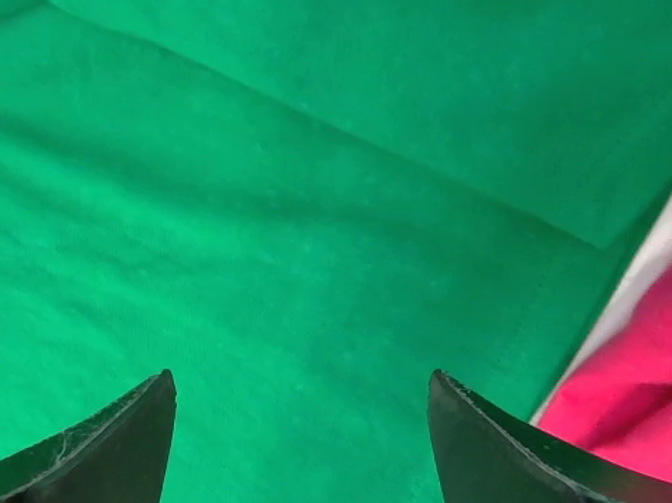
* **forward gap from the gripper tips along the gripper's axis to the cloth at (94, 209):** 10.2 cm
* **L/R offset from the fingertips to the cloth at (94, 209):** left: 8.7 cm
